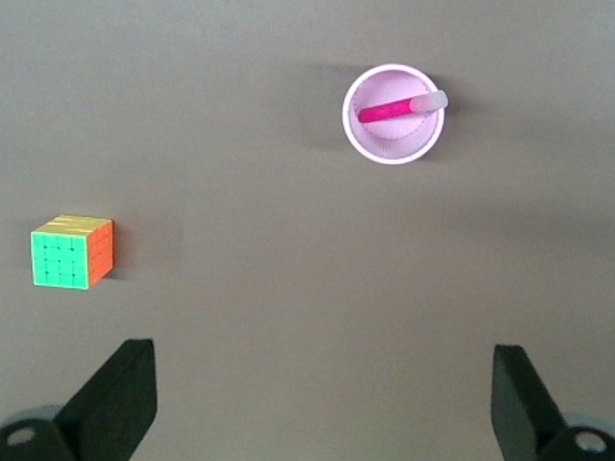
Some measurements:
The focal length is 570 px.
### Compared with the jaws, is the pink marker at pixel (433,101) on the left or the right?
right

### Would the gripper still be short of the pink marker at pixel (433,101) after advancing 0.14 m in the direction it points? (Y/N)
Y

### Up or down from the gripper's aim in the wrist cam: how far to the pink marker at pixel (433,101)?
0.082 m up

